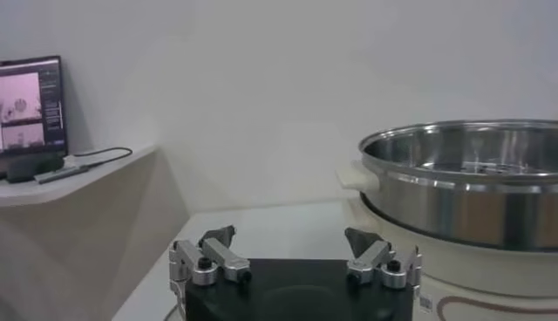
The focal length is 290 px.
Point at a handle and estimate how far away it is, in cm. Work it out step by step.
Location: (357, 179)
Edge pixels: (336, 176), (377, 176)
Apparent span = 377 - 336 = 41 px
True span ≈ 5.3 cm
Depth = focal length · true span / apparent span = 290 · 5.3 / 41 = 37.5 cm
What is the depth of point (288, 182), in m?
0.768
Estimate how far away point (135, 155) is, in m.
0.641
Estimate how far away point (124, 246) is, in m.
0.861
